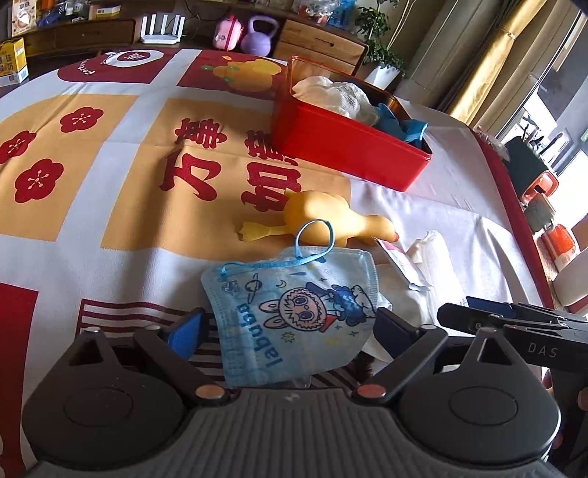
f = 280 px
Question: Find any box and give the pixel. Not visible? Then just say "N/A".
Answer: (x=346, y=154)

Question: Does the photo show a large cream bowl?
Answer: no

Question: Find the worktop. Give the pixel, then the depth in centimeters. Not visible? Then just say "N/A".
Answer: (x=110, y=228), 16.5 cm

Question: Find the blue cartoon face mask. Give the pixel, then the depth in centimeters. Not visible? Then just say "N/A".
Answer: (x=294, y=313), 14.0 cm

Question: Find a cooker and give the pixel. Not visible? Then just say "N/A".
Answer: N/A

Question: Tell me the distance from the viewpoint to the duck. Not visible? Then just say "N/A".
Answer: Somewhere near 19.3 cm.

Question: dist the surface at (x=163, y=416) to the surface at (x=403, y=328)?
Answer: Around 9.6 cm, point to point.

